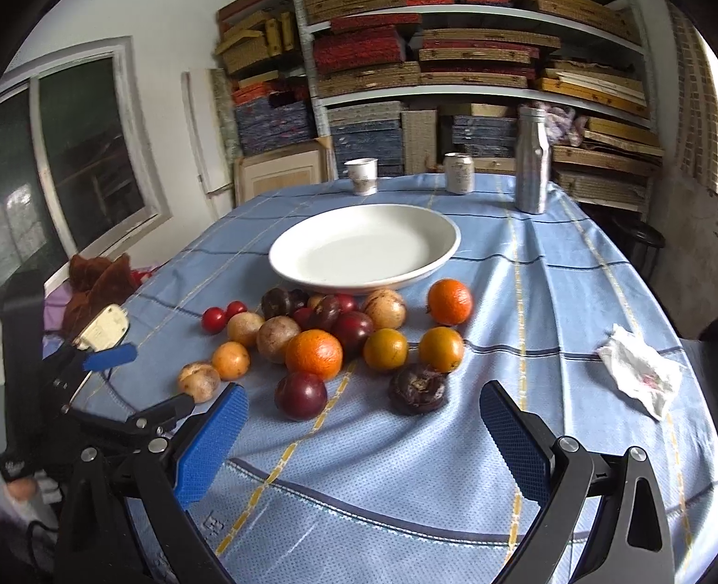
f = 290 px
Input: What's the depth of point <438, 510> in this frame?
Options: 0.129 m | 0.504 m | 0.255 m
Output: 0.129 m
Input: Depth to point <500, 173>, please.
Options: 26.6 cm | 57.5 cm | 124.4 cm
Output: 124.4 cm
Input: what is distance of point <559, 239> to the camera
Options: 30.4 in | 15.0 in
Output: 15.0 in
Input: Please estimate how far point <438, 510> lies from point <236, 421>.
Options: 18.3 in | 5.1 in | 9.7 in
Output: 5.1 in
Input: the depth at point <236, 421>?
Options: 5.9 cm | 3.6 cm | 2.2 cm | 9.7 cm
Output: 9.7 cm
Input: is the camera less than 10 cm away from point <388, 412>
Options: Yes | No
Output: No
